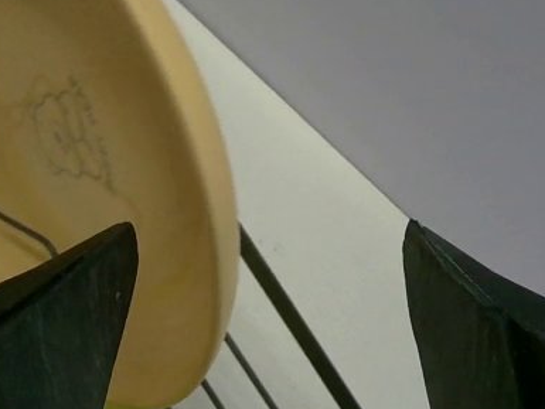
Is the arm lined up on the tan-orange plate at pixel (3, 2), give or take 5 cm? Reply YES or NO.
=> NO.
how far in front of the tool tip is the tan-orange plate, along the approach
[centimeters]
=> 7.9 cm.
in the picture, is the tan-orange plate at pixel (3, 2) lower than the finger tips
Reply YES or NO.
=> NO.
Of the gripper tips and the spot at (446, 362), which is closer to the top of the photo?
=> The gripper tips.
